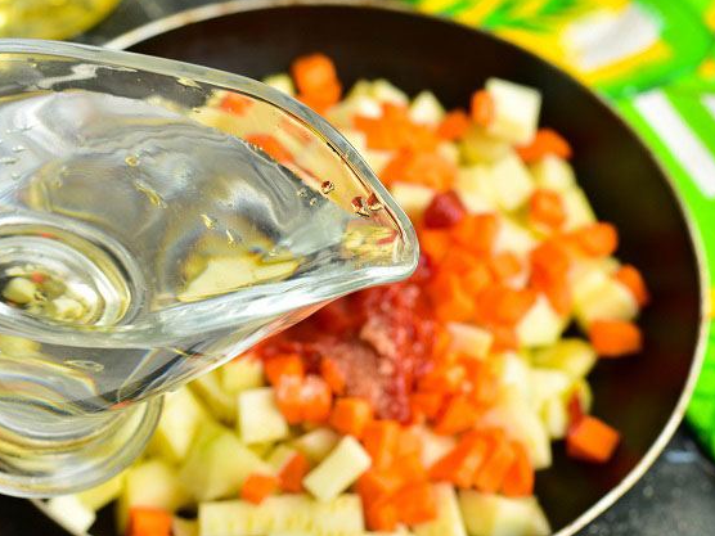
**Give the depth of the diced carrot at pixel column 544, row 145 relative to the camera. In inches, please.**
20.2 in

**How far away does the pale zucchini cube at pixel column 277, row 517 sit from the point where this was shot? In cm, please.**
42.8 cm

